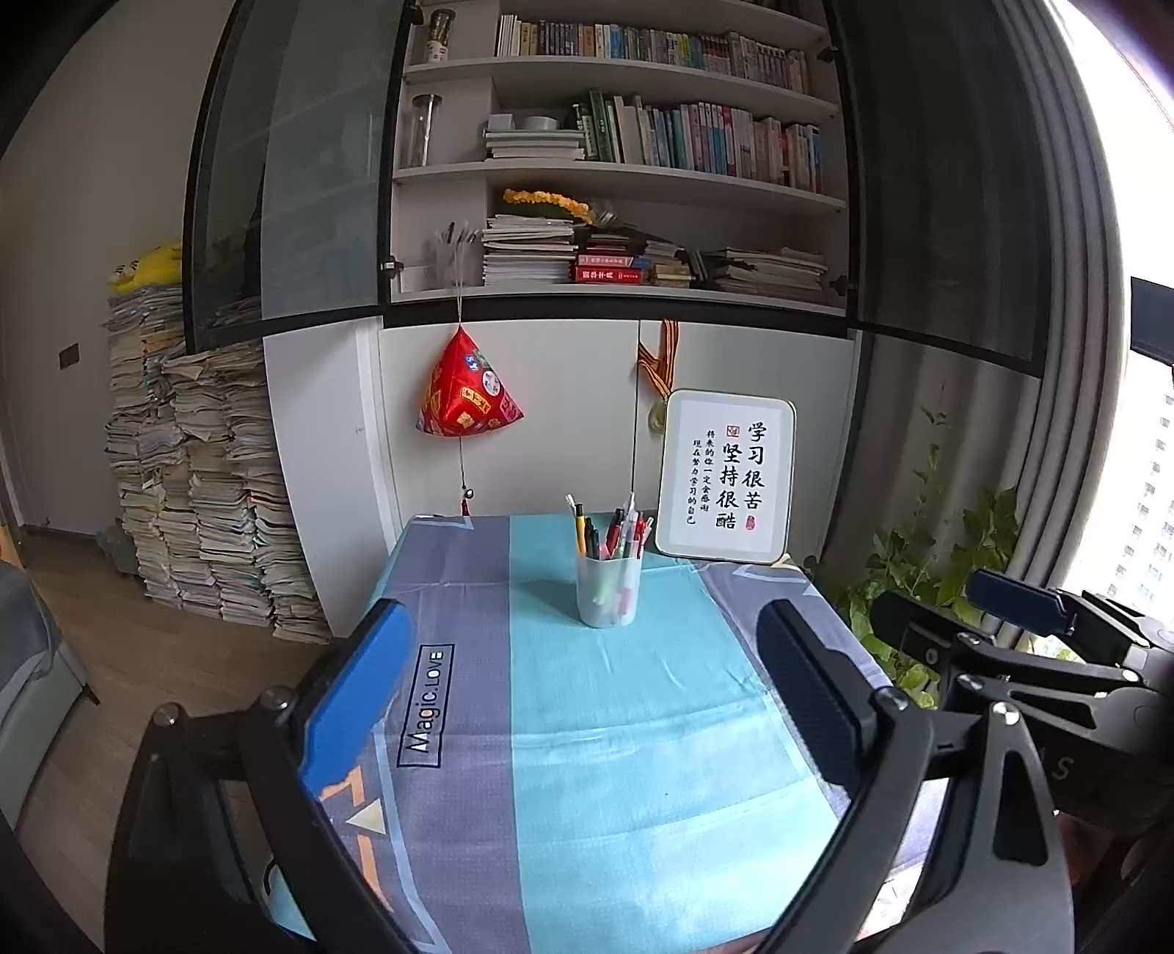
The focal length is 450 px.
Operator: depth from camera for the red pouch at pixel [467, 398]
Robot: 28.9 inches
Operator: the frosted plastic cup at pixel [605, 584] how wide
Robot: 2.7 inches
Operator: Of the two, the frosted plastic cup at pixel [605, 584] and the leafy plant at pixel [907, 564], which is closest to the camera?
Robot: The frosted plastic cup
